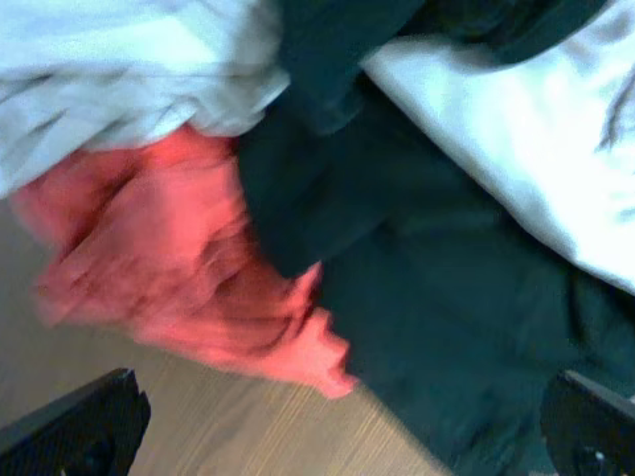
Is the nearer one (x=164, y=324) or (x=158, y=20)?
(x=158, y=20)

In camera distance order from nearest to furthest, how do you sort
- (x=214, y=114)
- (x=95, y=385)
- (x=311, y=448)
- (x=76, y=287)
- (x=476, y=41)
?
1. (x=95, y=385)
2. (x=476, y=41)
3. (x=214, y=114)
4. (x=76, y=287)
5. (x=311, y=448)

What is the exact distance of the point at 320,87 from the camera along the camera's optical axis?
192 mm

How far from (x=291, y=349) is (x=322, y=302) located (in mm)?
33

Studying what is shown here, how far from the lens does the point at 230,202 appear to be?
23.3 centimetres

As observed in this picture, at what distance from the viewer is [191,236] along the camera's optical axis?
234 millimetres

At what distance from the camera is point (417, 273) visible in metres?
0.218

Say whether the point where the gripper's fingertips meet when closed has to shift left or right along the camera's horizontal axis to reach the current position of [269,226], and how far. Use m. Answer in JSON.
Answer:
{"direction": "left", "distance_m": 0.030}

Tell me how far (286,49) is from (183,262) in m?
0.122

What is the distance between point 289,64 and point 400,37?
0.052m

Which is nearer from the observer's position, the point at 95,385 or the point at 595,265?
the point at 95,385

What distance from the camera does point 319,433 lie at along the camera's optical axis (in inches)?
11.11

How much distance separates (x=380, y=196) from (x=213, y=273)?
10.3cm

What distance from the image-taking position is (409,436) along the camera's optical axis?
10.26 inches

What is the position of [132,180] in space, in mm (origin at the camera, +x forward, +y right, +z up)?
(234, -98, 31)

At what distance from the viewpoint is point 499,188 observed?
0.636 ft

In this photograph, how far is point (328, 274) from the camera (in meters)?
0.225

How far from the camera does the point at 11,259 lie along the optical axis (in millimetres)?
340

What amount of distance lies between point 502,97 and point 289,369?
182mm

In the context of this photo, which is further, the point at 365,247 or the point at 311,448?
the point at 311,448

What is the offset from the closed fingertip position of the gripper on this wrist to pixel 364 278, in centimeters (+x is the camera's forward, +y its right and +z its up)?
(12.6, 1.9, 1.4)

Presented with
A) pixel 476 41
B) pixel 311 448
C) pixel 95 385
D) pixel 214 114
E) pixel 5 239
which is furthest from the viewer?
pixel 5 239

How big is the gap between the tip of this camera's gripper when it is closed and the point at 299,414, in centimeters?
20.8

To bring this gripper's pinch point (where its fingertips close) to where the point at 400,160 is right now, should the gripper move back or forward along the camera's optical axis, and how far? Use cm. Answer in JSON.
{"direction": "forward", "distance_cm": 10.7}

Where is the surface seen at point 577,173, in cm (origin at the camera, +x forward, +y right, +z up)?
(18.5, 11.7, 2.9)

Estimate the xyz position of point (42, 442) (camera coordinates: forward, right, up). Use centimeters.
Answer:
(6.8, -4.2, -3.1)

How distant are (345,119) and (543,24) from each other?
0.306 feet
